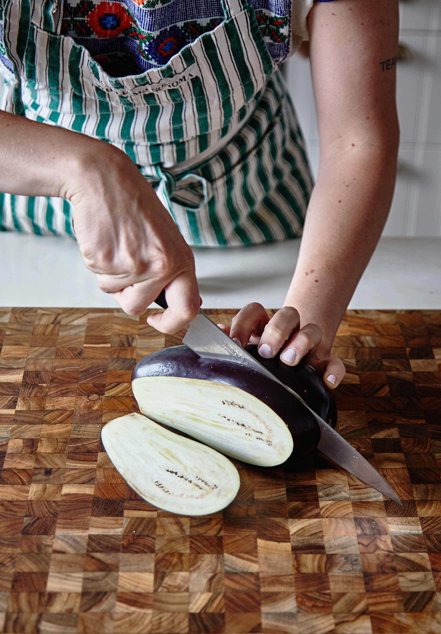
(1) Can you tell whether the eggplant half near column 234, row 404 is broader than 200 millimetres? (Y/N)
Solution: N
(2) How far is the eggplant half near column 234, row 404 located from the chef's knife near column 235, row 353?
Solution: About 37 millimetres.
